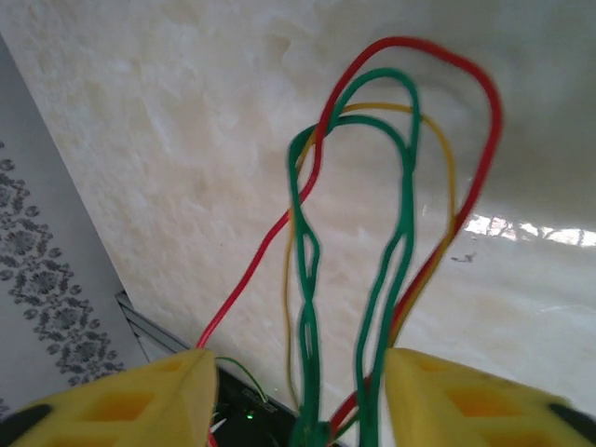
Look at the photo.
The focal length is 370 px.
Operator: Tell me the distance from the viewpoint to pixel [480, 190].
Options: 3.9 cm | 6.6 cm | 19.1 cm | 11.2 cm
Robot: 11.2 cm
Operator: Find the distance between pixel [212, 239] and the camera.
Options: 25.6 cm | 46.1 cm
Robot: 25.6 cm
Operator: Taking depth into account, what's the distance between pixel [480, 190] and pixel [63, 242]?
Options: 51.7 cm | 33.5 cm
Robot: 51.7 cm
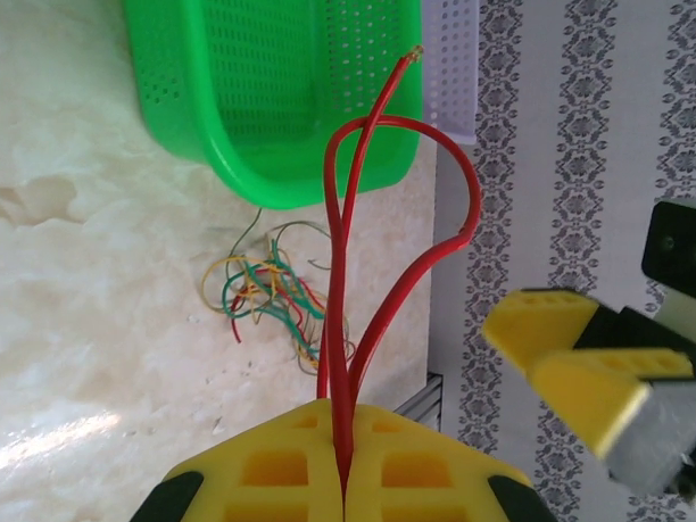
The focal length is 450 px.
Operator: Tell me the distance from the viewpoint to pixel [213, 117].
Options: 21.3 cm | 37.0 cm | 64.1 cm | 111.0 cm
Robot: 21.3 cm
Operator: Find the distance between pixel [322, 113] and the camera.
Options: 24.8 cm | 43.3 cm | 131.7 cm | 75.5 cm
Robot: 43.3 cm
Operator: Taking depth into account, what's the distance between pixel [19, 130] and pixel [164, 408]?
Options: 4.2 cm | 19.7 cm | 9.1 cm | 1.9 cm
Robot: 19.7 cm
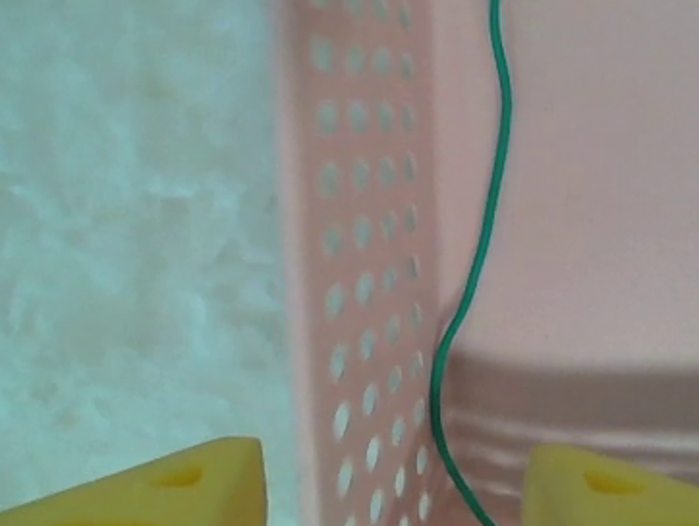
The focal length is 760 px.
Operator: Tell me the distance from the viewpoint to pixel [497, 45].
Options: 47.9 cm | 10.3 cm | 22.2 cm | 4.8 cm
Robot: 22.2 cm
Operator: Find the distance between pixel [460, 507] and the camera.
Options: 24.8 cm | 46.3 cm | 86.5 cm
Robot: 24.8 cm
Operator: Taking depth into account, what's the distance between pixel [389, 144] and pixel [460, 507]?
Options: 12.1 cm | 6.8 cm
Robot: 12.1 cm
